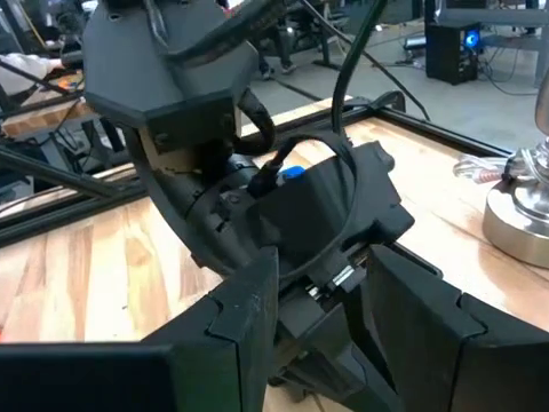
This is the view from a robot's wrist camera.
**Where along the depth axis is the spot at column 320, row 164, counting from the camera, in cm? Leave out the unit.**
16.1

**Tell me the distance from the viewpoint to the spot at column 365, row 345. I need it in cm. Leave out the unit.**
19.3

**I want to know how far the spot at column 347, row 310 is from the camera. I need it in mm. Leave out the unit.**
196

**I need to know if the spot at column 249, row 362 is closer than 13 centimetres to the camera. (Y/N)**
Y

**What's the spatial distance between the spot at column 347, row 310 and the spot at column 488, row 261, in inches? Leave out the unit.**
9.0

